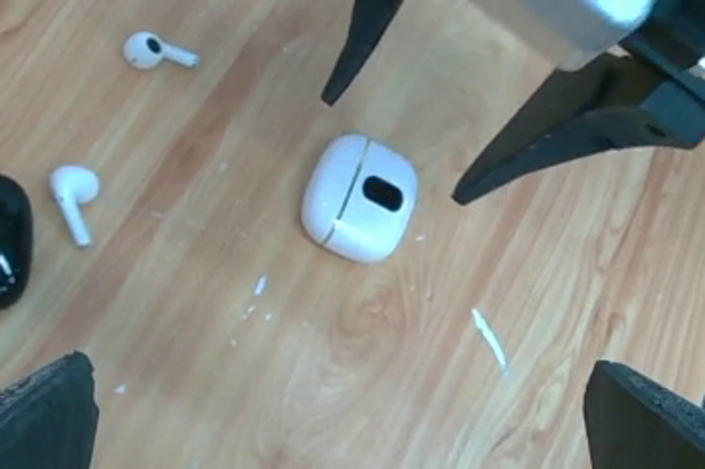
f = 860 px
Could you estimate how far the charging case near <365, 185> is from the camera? 35.8 centimeters
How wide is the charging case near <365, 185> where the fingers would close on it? 4.4 centimeters
